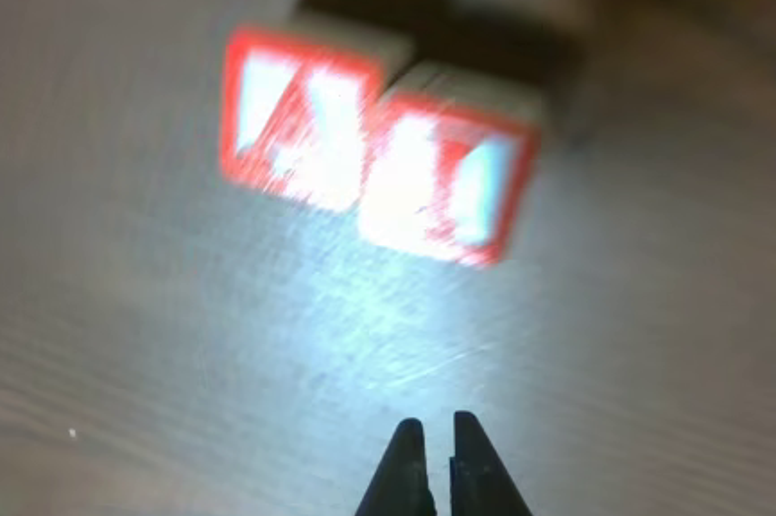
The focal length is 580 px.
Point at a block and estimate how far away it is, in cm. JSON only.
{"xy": [309, 70], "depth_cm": 10.5}
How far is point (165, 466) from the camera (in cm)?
20.8
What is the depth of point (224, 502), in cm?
21.1
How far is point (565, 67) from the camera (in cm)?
12.5
